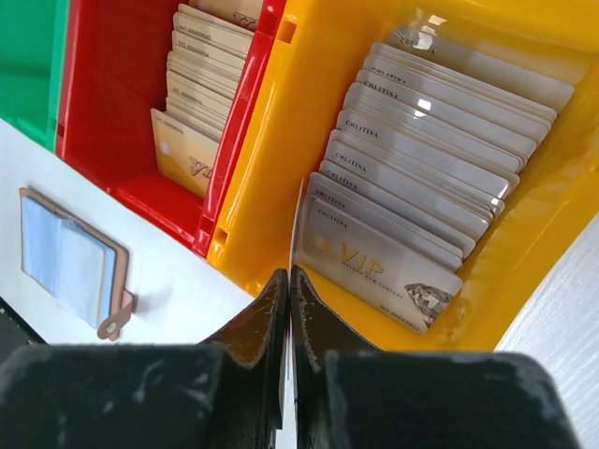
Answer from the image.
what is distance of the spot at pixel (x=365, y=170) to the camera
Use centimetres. Approximately 18.5 cm
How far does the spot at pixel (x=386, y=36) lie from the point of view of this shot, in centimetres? Approximately 17.9 cm
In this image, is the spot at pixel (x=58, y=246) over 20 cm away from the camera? Yes
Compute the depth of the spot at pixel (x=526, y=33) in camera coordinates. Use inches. Approximately 5.8 in
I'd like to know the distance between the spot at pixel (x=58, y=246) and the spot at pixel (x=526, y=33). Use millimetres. Approximately 409 mm
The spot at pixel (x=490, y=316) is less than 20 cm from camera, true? Yes
